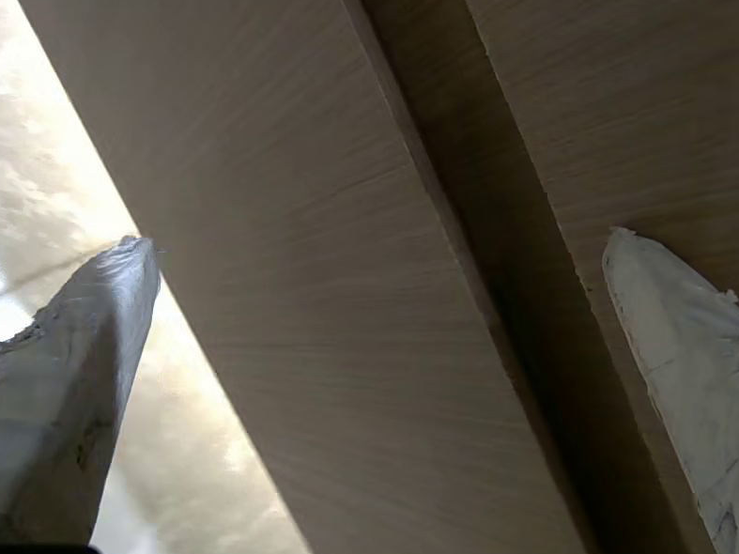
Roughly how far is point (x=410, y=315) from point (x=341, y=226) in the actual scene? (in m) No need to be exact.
Looks like 0.03 m.

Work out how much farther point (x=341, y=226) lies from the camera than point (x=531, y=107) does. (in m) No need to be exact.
That's about 0.06 m.

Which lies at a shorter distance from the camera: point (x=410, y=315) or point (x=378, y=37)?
Point (x=378, y=37).

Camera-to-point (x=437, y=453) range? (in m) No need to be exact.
0.20 m or so.

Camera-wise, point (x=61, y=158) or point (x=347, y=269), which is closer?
point (x=347, y=269)

